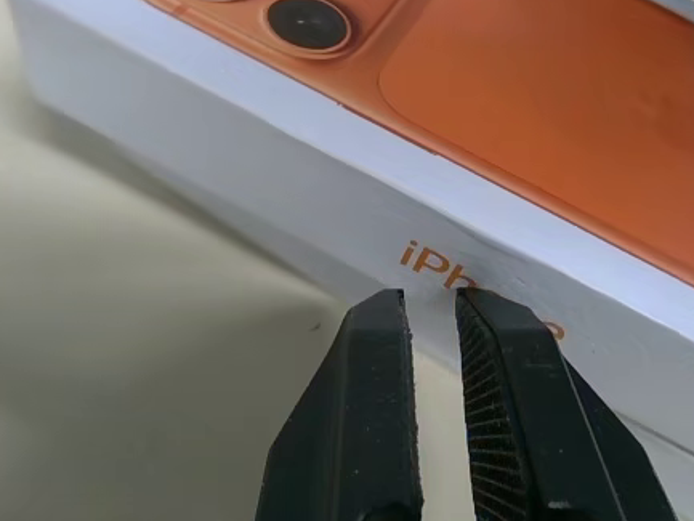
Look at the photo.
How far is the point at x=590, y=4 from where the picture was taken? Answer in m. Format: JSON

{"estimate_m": 0.131}

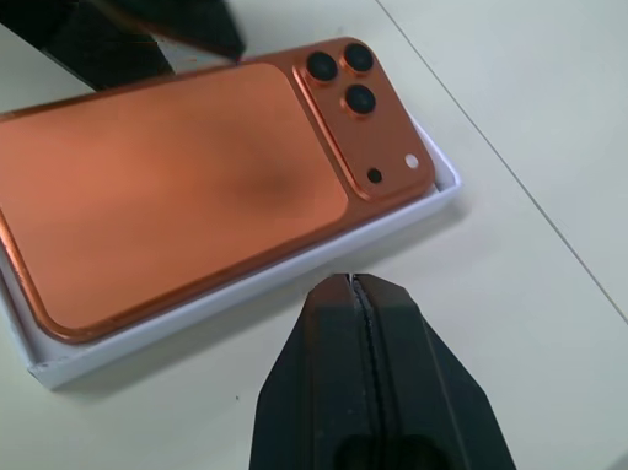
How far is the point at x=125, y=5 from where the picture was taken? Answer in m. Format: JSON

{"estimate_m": 0.115}

